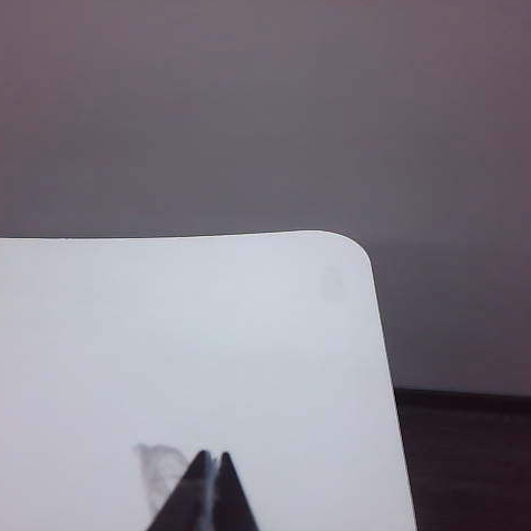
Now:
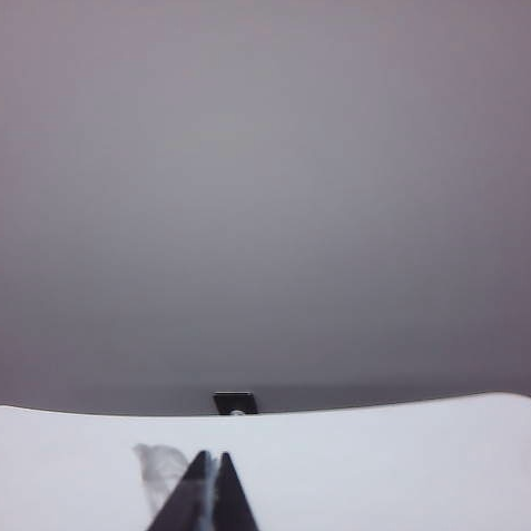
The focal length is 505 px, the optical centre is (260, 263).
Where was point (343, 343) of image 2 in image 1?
[175, 194]
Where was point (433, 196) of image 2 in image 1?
[284, 32]
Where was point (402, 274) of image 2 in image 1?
[243, 121]
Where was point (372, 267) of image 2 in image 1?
[212, 109]
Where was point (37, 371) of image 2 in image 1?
out of view
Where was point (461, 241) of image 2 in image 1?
[306, 90]
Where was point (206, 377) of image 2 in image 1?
[16, 223]
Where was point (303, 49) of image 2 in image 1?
out of view
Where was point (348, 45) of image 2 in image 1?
out of view
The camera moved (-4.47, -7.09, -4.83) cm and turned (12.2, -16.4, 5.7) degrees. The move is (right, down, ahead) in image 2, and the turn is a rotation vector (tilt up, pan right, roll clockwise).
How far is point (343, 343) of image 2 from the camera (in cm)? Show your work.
Match in image 1: (175, 194)
Lens distortion: small
With the camera's turn undone = (175, 194) rotated by (-12.2, 16.4, -5.7) degrees = (320, 304)
Shift in y = 304 − 343 = -39 px
Pixels from centre = 304 − 263 = 41 px
Depth = (focal length × move down − pixels from centre × move ahead) ÷ shift = (505 × (-7.09) − 41 × (-4.83)) ÷ (-39) = (-3580.45 − (-198.03)) ÷ (-39) = -3382.42 ÷ (-39) = 86.7 cm
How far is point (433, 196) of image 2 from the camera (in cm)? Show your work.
Match in image 1: (284, 32)
Lens distortion: small
With the camera's turn undone = (284, 32) rotated by (-12.2, 16.4, -5.7) degrees = (410, 137)
Shift in y = 137 − 196 = -59 px
Pixels from centre = 137 − 263 = -126 px
Depth = (focal length × move down − pixels from centre × move ahead) ÷ shift = (505 × (-7.09) − (-126) × (-4.83)) ÷ (-59) = (-3580.45 − 608.58) ÷ (-59) = -4189.03 ÷ (-59) = 71.0 cm
